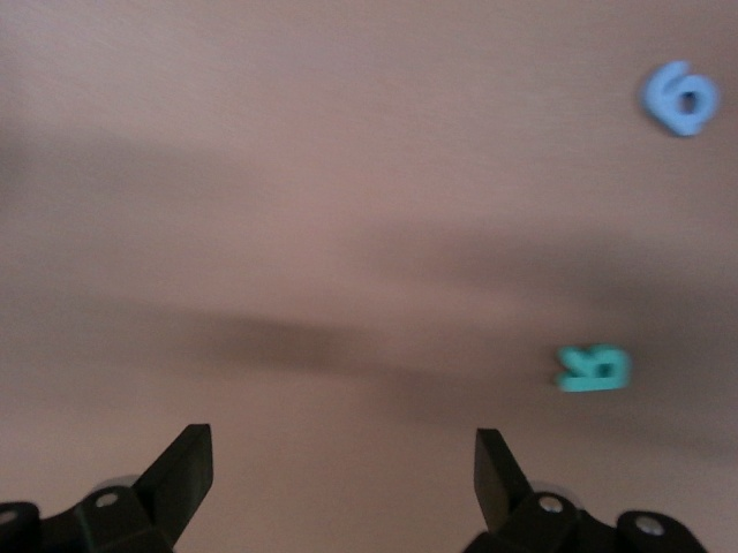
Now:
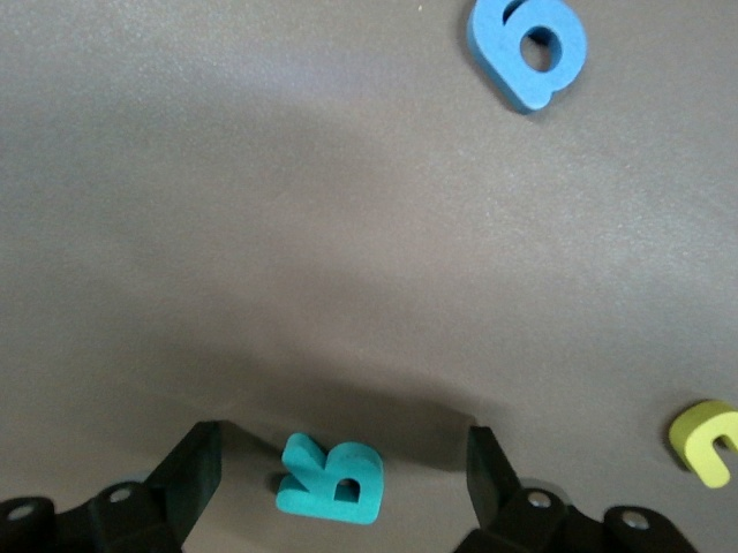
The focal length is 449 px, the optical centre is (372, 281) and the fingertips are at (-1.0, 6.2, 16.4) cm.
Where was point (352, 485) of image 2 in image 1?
[607, 367]
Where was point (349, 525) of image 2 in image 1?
[611, 391]
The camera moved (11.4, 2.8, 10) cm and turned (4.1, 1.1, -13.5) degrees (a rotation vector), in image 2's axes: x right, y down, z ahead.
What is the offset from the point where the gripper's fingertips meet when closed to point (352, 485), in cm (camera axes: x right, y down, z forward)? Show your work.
Same point in image 1: (607, 367)
Lens distortion: small
Without the rotation = (607, 367) rotated by (-4.1, -1.1, 13.5) degrees = (570, 452)
Disparity in x = 570 - 352 = 218 px
Pixels from centre = 570 - 372 = 198 px
Depth = (focal length * move right - pixels from centre * move ahead) / disparity = (449 * 11.4 - 198 * 10) / 218 = (5118.6 - 1980) / 218 = 3138.6 / 218 = 14.4 cm
Right of the camera = (x - centre x) * depth / focal length = (352 - 372) * 14.4 / 449 = -0.6 cm
Down from the camera = (y - centre y) * depth / focal length = (485 - 281) * 14.4 / 449 = 6.5 cm
Offset = (right, down, depth) - fingertips = (-0.6, 6.5, 14.4) - (-1.0, 6.2, 16.4) = (0.4, 0.3, -2.0) cm
Between the fingers? yes
